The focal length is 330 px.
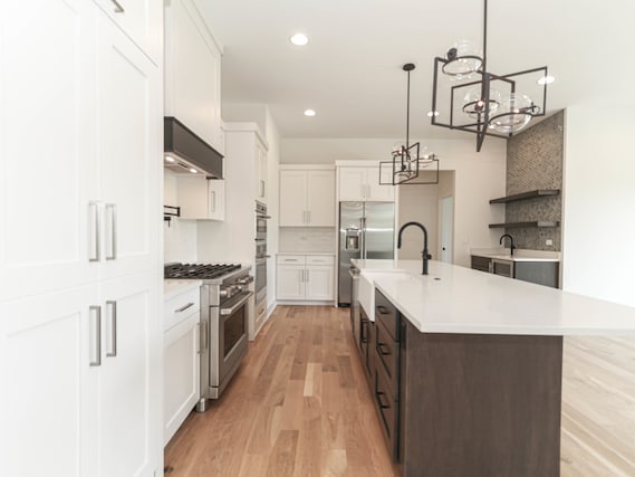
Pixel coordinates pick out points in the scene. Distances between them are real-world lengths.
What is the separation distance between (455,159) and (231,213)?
4353mm

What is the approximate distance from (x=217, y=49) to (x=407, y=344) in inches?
117

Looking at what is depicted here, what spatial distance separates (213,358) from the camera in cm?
222

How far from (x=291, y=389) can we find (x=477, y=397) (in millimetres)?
1529

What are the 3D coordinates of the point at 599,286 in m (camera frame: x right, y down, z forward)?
(3.99, 0.68, 4.57)

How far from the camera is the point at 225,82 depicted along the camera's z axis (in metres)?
3.86

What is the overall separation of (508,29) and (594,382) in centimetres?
300

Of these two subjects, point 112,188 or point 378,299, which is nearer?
point 112,188

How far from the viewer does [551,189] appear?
4.75m

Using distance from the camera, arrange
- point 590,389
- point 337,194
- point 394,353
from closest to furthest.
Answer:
point 394,353, point 590,389, point 337,194

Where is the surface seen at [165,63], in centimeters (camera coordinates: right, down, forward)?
(-94, -109, 204)

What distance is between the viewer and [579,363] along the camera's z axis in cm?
298

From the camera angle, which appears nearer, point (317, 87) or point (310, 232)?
point (317, 87)

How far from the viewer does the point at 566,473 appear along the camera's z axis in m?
1.62

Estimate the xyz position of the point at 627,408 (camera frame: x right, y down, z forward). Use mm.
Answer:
(2119, 1158, 2206)

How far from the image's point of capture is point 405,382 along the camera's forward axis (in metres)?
1.41

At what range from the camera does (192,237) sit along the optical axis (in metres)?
3.52

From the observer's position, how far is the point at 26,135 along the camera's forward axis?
2.59 feet

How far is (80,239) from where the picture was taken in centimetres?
96

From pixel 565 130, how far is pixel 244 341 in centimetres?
507

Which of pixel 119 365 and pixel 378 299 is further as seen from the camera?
pixel 378 299

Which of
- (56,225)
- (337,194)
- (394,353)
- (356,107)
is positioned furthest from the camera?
(337,194)

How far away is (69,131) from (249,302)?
8.18 ft
